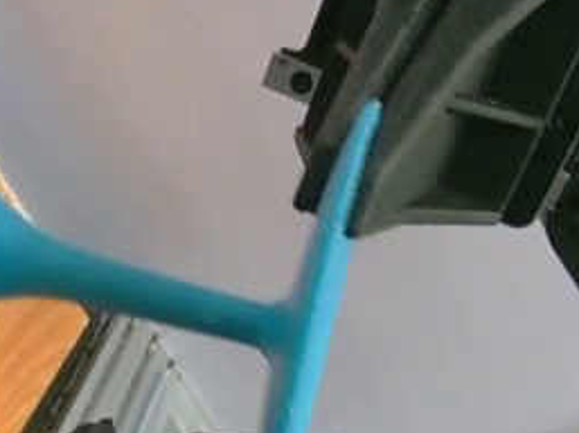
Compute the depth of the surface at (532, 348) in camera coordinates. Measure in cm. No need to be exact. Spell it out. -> Seventy-five centimetres
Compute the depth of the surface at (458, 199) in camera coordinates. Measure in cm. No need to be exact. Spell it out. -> Twenty centimetres
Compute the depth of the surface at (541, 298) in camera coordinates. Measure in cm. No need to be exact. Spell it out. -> Seventy-three centimetres
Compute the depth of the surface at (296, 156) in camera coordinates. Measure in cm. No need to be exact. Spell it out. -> Seventy-one centimetres
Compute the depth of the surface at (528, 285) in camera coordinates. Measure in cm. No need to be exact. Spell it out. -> Seventy-two centimetres
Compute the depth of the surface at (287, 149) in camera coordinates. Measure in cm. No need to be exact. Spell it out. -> Seventy centimetres
